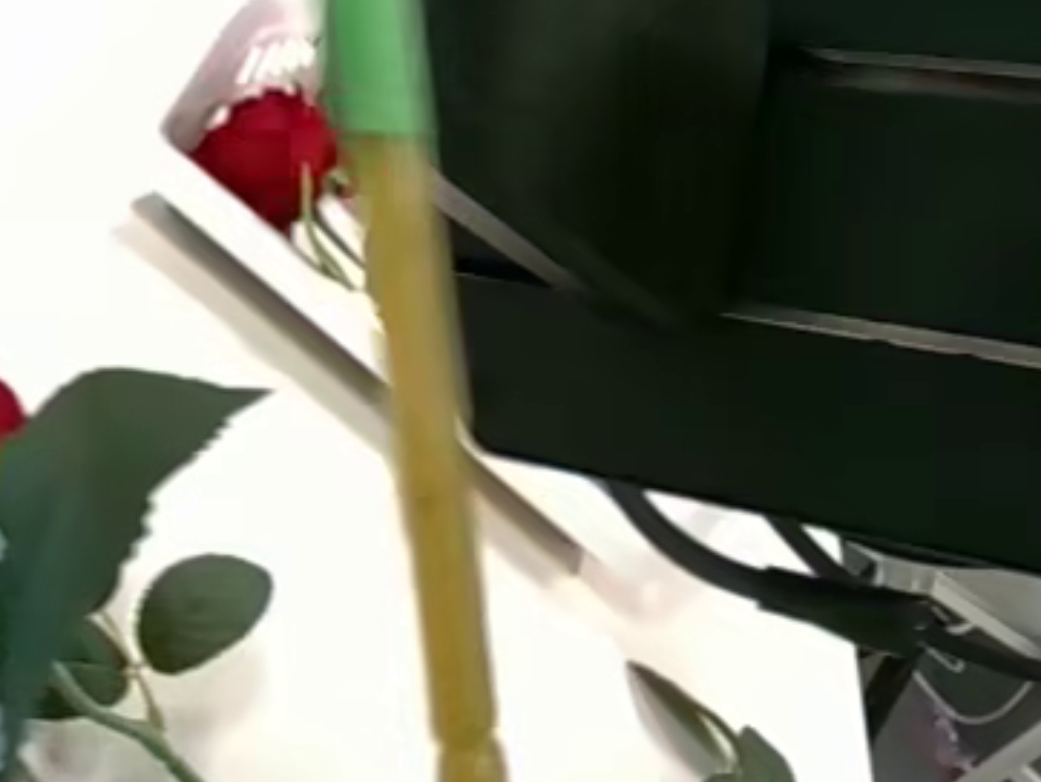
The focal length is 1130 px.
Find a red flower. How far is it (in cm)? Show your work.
Pixel: (268, 153)
Edges: (233, 113), (321, 191)
Size in the image = sqrt((321 - 233)**2 + (191 - 113)**2) = 118 px
Physical size ~ 6.1 cm
Distance from the camera = focal length * physical size / size in the image = 1130 * 6.1 / 118 = 58.4 cm
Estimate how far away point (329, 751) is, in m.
0.40
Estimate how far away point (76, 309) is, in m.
0.48
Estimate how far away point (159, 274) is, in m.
0.55
